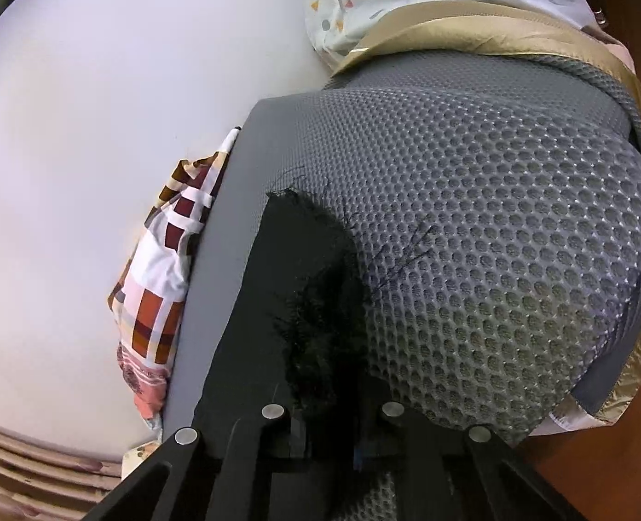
Give me the depth of the spot at (389,245). 0.128 metres
Give me the depth of the spot at (433,159). 0.118 metres
Give me the depth of the spot at (225,64). 0.513 metres
Give me the depth of the spot at (466,334). 0.090 metres
Give me the depth of the spot at (426,274). 0.110 metres
